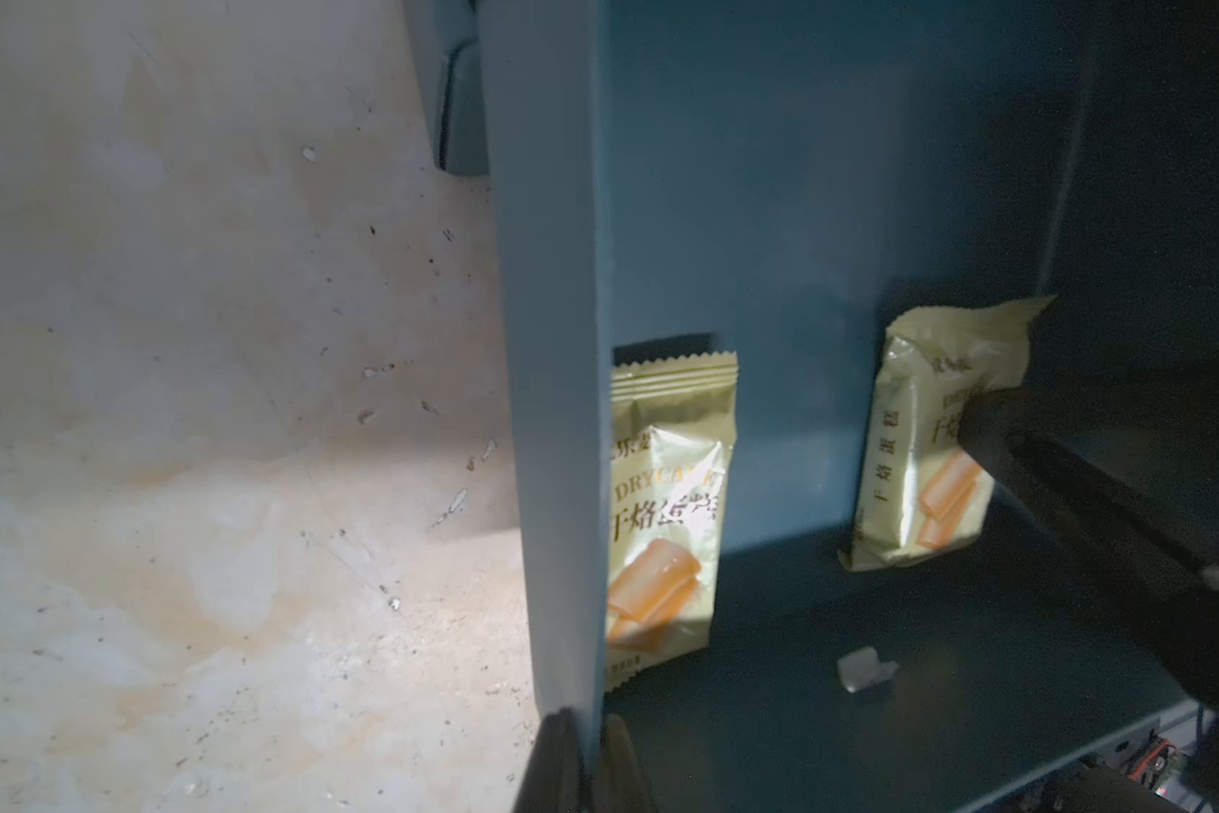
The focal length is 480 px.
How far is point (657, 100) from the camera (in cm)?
10.2
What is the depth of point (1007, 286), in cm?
14.0
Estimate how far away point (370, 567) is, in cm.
17.7
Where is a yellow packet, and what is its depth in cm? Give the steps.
Location: (669, 396)
Opposite edges: (667, 659), (674, 358)
Span in pixels = sqrt((674 - 667)**2 + (659 - 358)**2) = 301 px
Real span ~ 6.9 cm
Depth = focal length * real span / span in pixels = 480 * 6.9 / 301 = 11.0 cm
